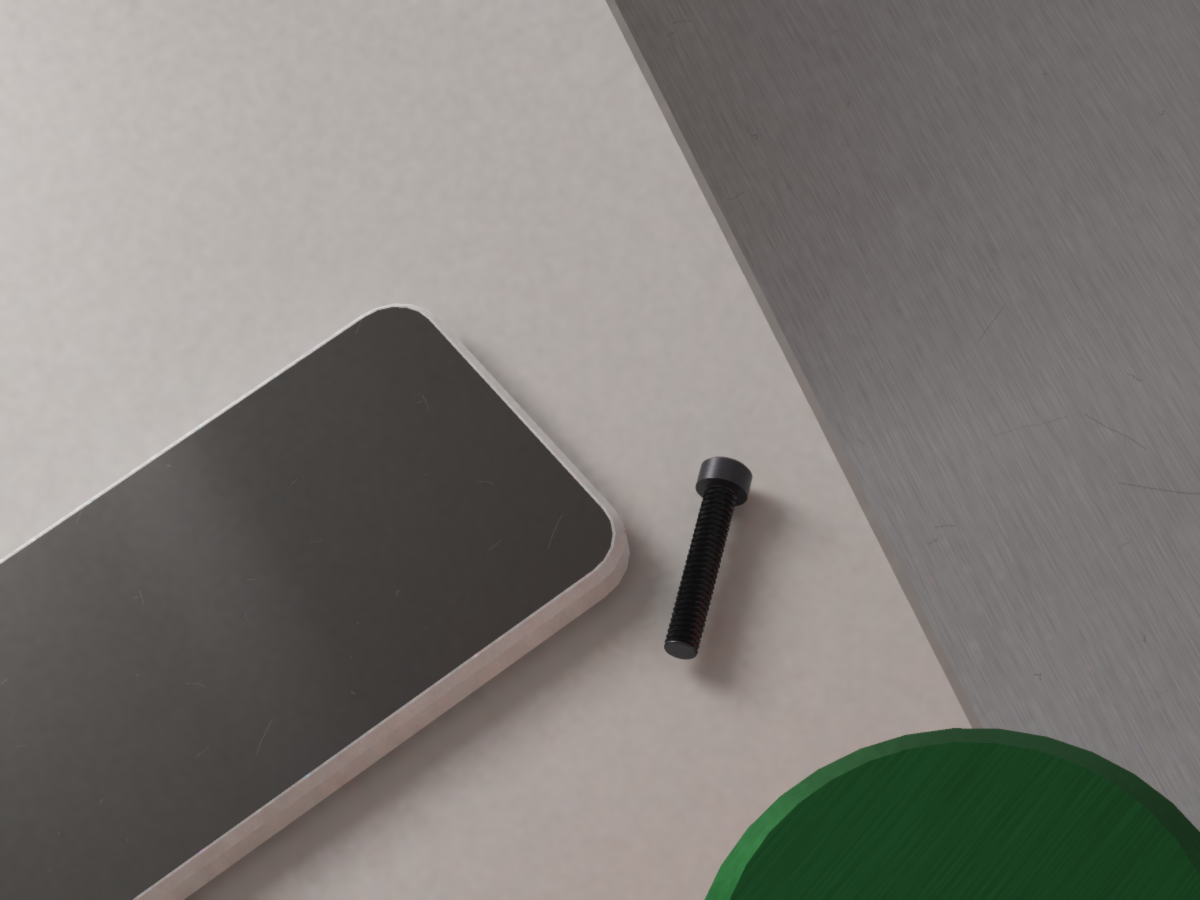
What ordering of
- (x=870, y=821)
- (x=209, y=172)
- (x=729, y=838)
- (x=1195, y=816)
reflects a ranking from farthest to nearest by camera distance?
(x=1195, y=816) > (x=209, y=172) > (x=729, y=838) > (x=870, y=821)

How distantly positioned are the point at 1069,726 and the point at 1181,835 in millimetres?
1198

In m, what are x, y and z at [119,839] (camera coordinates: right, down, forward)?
(-0.080, 0.065, 0.501)

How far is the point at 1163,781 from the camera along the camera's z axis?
1507 millimetres

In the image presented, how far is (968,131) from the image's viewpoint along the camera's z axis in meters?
1.750

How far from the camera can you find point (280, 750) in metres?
0.505

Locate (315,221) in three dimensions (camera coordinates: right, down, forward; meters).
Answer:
(-0.055, -0.044, 0.577)

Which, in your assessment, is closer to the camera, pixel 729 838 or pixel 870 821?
pixel 870 821

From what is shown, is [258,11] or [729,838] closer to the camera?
[729,838]

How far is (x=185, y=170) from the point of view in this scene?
1.934 ft

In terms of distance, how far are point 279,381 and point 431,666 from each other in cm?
6.9

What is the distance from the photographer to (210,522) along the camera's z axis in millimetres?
533

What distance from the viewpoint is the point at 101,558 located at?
1.746ft

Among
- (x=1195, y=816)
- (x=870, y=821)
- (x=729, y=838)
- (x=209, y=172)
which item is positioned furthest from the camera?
(x=1195, y=816)

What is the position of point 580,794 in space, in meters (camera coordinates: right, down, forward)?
(-0.003, 0.057, 0.501)

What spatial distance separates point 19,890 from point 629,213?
170mm

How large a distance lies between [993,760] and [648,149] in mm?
239

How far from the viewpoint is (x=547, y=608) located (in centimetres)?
51.3

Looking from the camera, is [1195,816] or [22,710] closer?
[22,710]

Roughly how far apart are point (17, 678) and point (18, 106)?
0.139 m

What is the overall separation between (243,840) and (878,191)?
4.181ft

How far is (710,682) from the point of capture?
0.509 metres

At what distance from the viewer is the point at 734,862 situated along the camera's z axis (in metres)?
0.358
